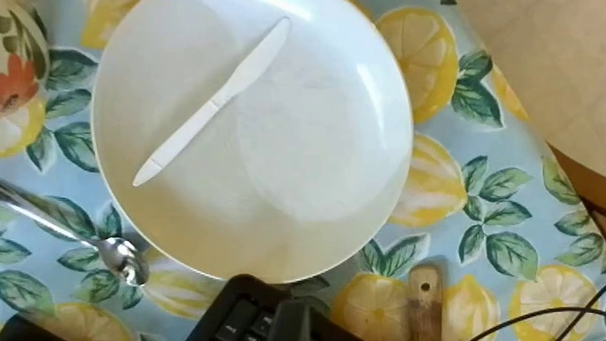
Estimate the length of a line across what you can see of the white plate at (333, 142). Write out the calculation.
True size ≈ 21.5 cm
Edges: (91, 112), (413, 132)
Size in pixels = sqrt((413 - 91)^2 + (132 - 112)^2) = 323 px
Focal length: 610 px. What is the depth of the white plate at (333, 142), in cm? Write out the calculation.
Depth = focal length * true size / size in pixels = 610 * 21.5 / 323 = 40.6 cm
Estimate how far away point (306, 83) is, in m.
0.427
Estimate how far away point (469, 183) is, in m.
0.464
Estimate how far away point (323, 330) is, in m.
0.466
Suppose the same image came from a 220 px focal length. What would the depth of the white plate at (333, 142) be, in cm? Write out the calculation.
Depth = focal length * true size / size in pixels = 220 * 21.5 / 323 = 14.6 cm
